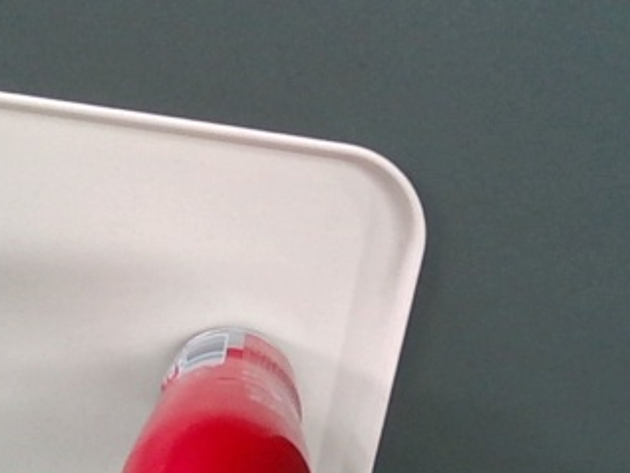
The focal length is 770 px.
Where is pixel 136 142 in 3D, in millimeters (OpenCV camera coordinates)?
(-58, -30, 246)

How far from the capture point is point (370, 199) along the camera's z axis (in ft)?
0.849

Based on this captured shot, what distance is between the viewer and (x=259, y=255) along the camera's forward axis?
0.256m

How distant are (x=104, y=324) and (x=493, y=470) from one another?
152 millimetres

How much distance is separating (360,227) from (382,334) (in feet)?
0.127

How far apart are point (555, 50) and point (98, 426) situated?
7.76 inches

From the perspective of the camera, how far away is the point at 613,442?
0.940 feet

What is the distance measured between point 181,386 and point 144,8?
11.5cm

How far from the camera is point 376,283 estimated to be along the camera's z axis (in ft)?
0.867

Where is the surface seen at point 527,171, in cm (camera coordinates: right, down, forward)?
(6.9, -2.0, 26.1)

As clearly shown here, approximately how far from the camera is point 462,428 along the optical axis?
0.279m

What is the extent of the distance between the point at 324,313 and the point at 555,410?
93 mm

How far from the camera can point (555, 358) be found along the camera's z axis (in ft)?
0.908

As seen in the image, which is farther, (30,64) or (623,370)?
(623,370)

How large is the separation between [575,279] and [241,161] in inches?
4.76

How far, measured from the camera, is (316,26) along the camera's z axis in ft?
0.797

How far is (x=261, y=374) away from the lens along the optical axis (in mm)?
220

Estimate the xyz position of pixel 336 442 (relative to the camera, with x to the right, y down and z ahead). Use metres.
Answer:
(0.008, 0.075, 0.275)

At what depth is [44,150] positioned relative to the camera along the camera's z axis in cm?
24.3
